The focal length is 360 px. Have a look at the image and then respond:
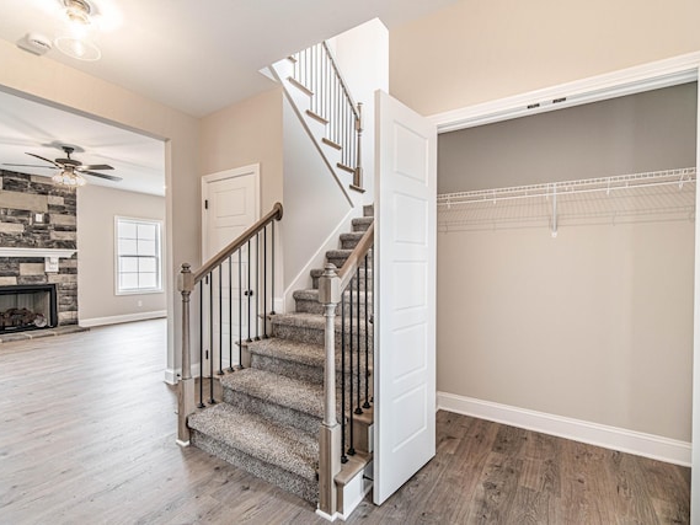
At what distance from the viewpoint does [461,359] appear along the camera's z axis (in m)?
2.99

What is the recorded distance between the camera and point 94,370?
13.1 feet

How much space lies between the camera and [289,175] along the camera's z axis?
10.9 feet

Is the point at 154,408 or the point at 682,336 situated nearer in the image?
the point at 682,336

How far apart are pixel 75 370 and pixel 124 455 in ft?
7.88

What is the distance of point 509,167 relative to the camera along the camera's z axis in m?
2.83

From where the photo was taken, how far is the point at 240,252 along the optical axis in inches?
134

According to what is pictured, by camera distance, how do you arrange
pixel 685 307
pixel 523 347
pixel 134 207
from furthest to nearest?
pixel 134 207 → pixel 523 347 → pixel 685 307

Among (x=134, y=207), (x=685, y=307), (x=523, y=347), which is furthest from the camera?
(x=134, y=207)

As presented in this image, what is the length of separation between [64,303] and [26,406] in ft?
13.7

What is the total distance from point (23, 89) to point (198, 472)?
2.98 meters

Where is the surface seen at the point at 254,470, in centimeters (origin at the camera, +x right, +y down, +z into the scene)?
(-56, 122, 207)

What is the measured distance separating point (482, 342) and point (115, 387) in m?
3.48

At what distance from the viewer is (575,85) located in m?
1.97

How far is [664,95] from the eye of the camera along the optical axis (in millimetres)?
2326

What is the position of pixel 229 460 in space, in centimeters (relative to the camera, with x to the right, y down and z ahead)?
(-75, 123, 219)

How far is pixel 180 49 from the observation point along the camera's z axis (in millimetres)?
2634

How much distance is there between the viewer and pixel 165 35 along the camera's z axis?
8.05 feet

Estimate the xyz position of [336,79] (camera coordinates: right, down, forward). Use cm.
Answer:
(-17, -222, 431)

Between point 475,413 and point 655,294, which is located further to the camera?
point 475,413

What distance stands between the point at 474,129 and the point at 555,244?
111 centimetres

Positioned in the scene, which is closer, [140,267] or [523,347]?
[523,347]

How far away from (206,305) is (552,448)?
327 centimetres
